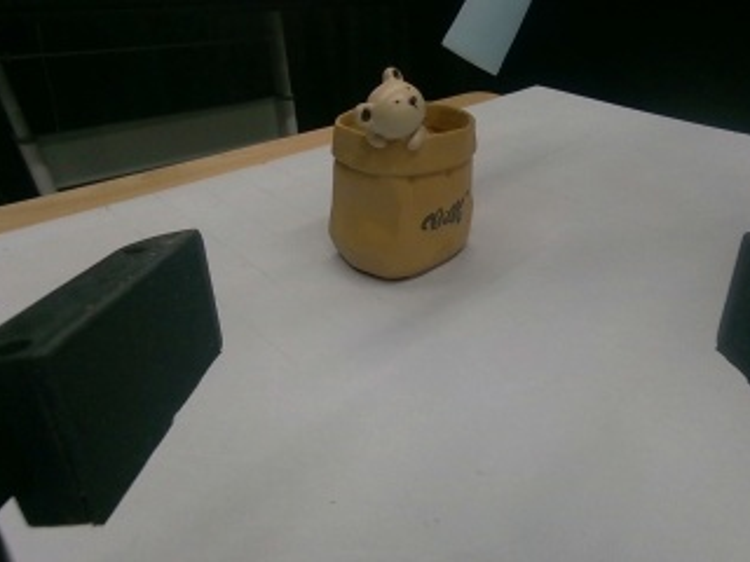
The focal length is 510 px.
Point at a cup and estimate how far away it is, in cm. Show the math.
Position in the image: (401, 197)
Edge pixels: (397, 280), (405, 81)
Apparent span = √((405 − 397)² + (280 − 81)²) = 199 px
True span ≈ 10.0 cm
Distance from the camera = focal length × true span / apparent span = 510 × 10.0 / 199 = 25.6 cm
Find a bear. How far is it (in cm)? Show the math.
Position in the image: (387, 106)
Edge pixels: (371, 92), (421, 142)
Apparent span = √((421 − 371)² + (142 − 92)²) = 71 px
True span ≈ 3.2 cm
Distance from the camera = focal length × true span / apparent span = 510 × 3.2 / 71 = 23.0 cm
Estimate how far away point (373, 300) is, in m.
0.26
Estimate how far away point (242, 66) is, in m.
1.71
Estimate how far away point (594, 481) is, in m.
0.18
